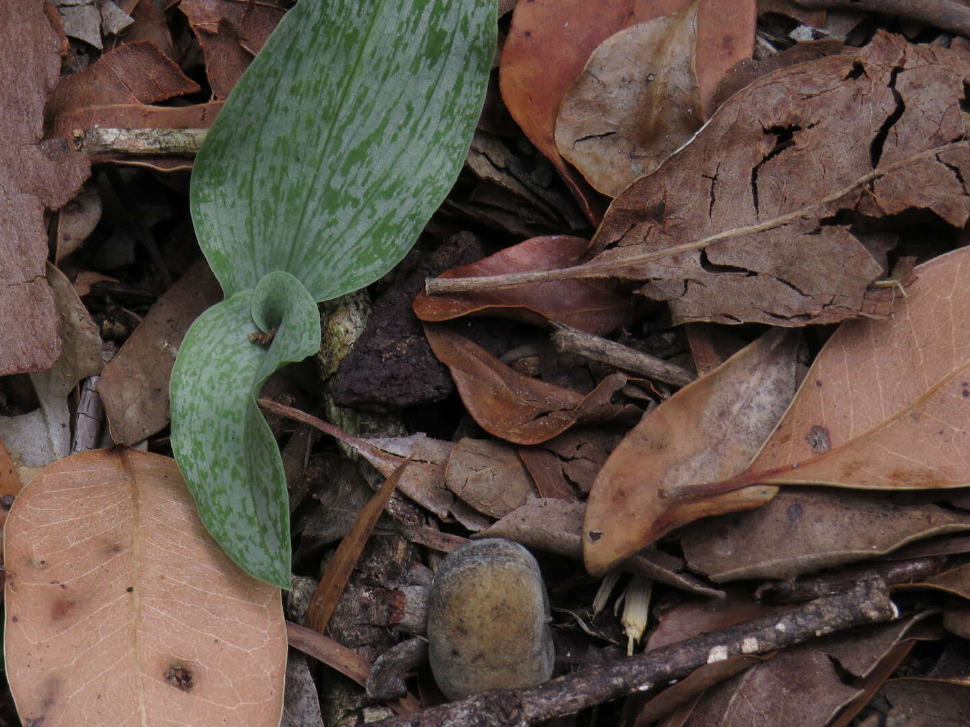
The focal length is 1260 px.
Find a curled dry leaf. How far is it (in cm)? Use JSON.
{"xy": [690, 450], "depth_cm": 24.8}
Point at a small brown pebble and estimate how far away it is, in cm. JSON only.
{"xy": [489, 620], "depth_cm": 23.4}
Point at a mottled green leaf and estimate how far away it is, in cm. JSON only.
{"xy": [356, 94], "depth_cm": 25.9}
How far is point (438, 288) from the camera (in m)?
0.260
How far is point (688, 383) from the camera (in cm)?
25.2
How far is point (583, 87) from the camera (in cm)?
26.6
